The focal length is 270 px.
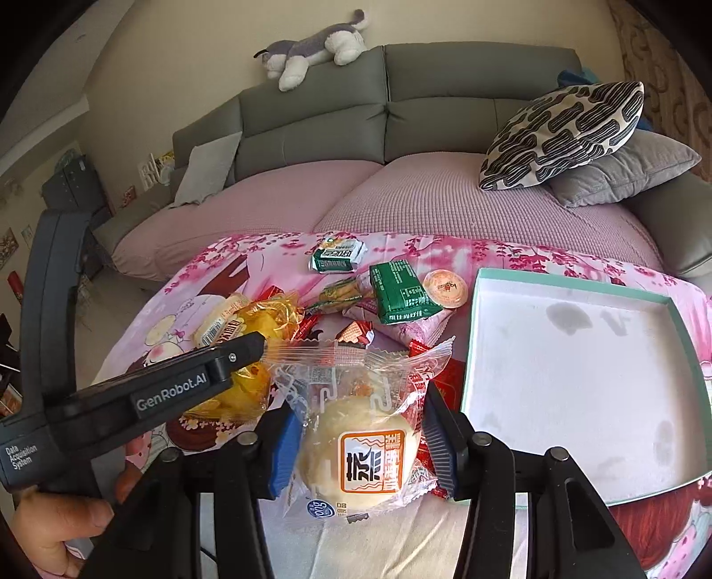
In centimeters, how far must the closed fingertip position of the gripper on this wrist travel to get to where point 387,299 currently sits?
12.0

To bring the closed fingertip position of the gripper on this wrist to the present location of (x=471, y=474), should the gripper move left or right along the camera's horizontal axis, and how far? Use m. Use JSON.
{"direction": "right", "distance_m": 0.032}

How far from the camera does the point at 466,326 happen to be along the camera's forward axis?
26.5cm

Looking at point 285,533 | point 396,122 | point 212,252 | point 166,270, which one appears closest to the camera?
point 285,533

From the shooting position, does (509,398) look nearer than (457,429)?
No

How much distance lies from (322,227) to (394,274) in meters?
0.324

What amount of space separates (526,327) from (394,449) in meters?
0.219

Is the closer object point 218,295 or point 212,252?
point 218,295

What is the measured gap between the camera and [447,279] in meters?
0.273

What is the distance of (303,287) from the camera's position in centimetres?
36.5

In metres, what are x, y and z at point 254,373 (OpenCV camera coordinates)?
(-0.071, 0.039, 0.169)

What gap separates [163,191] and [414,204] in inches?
75.13

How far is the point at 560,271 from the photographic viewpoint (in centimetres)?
28.2

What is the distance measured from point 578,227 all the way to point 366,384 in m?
0.471

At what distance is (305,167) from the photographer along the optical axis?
903mm

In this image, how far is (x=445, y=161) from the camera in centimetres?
65.6

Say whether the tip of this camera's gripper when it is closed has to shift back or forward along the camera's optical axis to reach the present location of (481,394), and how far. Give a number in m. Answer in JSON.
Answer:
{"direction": "forward", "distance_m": 0.078}

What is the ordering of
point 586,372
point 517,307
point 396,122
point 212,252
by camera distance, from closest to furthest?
point 586,372 < point 517,307 < point 212,252 < point 396,122

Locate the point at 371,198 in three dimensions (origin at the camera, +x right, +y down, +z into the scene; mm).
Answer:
(21, -241, 533)

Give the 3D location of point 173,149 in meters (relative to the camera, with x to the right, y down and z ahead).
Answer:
(-1.316, -1.159, 1.324)

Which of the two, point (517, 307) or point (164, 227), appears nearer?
point (517, 307)

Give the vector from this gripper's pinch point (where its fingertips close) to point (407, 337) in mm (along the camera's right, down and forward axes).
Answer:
(40, -16, 112)

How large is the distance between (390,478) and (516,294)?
0.260 metres

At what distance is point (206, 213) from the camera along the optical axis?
2.647 ft

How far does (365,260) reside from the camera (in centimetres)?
37.8

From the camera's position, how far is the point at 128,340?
354 millimetres

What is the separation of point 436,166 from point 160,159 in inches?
84.53
